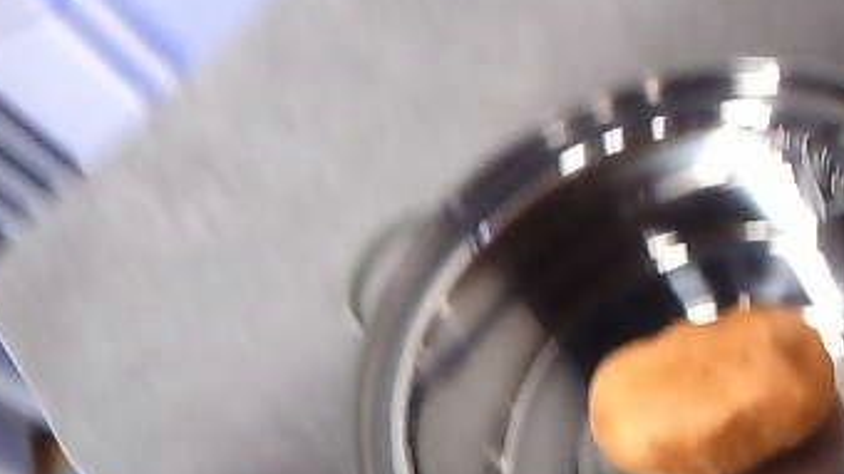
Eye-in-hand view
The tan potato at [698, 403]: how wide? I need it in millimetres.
59 mm
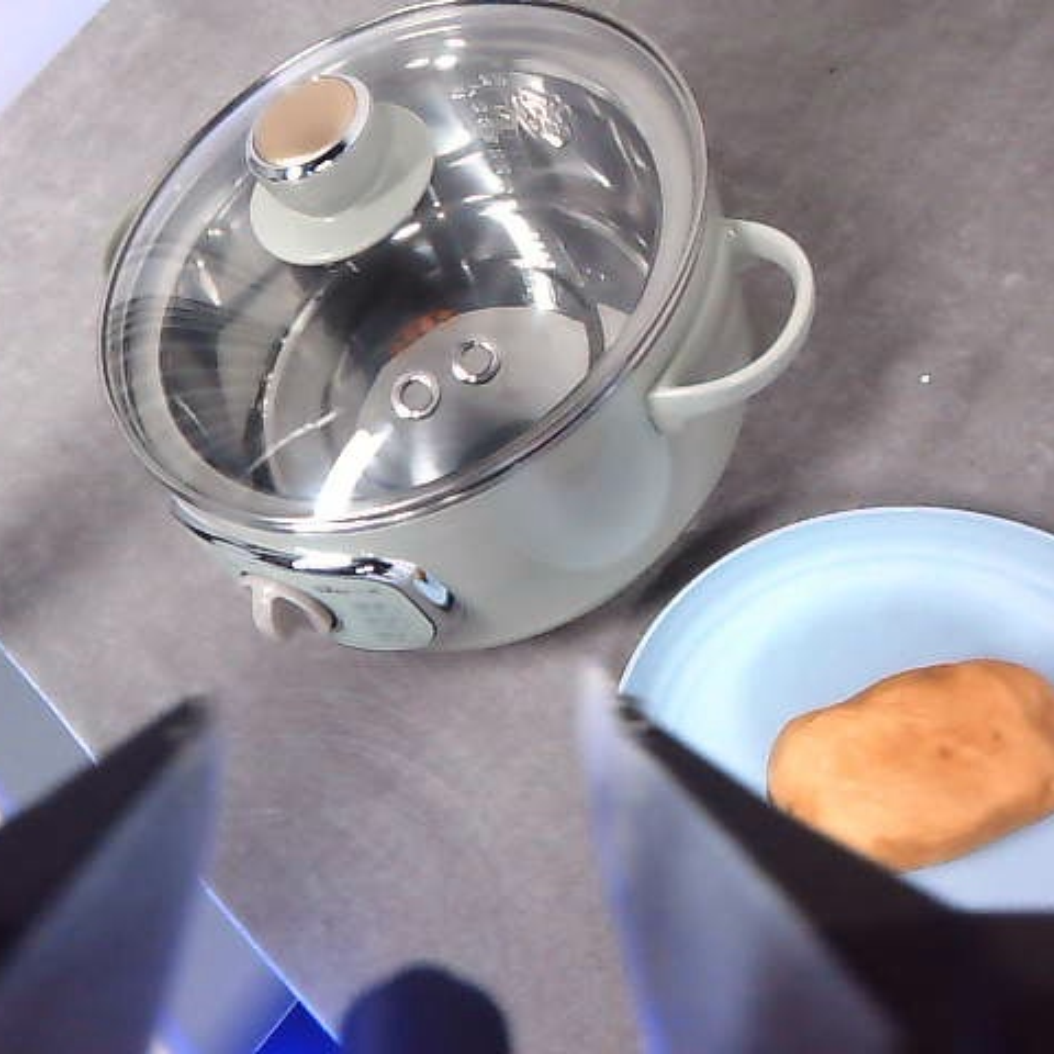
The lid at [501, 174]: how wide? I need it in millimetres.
233 mm
